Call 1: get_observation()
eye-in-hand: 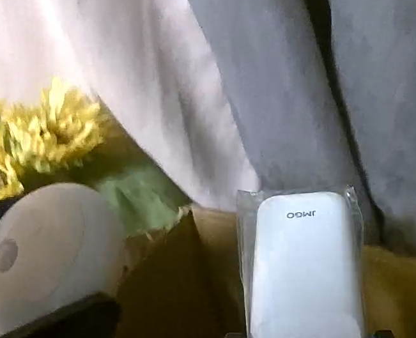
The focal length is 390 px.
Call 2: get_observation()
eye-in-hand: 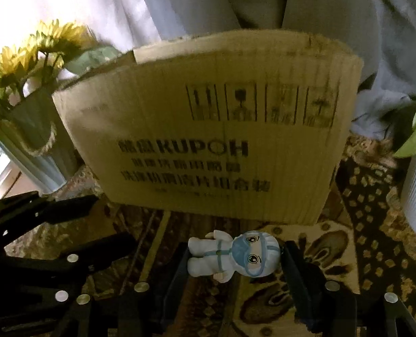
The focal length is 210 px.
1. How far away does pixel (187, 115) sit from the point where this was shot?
About 4.9 in.
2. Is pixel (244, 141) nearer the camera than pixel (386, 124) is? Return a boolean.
True
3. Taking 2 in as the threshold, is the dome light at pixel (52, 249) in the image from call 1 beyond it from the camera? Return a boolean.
True
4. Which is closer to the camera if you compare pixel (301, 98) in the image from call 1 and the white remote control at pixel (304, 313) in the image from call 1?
The white remote control at pixel (304, 313) in the image from call 1.
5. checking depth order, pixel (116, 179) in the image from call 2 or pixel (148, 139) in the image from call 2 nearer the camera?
Pixel (148, 139) in the image from call 2.
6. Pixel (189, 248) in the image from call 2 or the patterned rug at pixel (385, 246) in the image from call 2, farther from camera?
The patterned rug at pixel (385, 246) in the image from call 2.
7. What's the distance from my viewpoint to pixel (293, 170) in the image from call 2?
About 5.2 in.
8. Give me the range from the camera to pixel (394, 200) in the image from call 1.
About 9.3 in.
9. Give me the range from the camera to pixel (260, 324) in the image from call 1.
About 4.4 in.
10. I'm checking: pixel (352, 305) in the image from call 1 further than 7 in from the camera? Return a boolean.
False
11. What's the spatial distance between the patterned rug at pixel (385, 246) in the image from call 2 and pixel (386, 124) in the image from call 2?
About 7.9 in.
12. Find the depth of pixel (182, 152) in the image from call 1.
About 13.7 in.
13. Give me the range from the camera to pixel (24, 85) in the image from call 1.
About 15.8 in.
